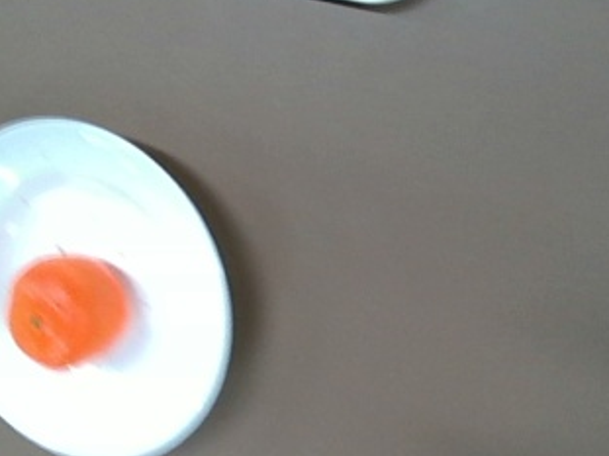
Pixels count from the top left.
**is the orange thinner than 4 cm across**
no

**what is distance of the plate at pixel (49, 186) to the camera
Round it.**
about 49 cm

